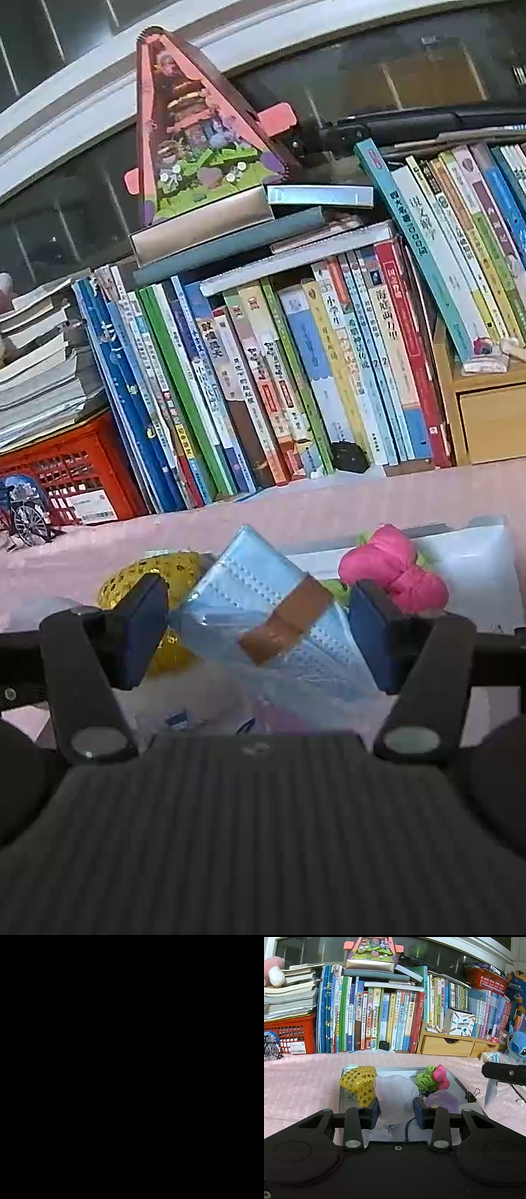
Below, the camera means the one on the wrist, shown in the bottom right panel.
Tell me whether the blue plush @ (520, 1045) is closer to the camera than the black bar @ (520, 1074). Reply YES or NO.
NO

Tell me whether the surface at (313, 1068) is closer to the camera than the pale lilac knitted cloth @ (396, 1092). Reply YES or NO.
NO

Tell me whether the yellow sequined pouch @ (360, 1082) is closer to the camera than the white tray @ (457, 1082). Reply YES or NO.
YES

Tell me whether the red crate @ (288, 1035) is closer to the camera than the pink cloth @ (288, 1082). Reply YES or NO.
NO

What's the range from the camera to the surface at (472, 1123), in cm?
Estimated at 7.4 cm.

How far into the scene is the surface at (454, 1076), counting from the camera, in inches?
15.6 in from the camera.

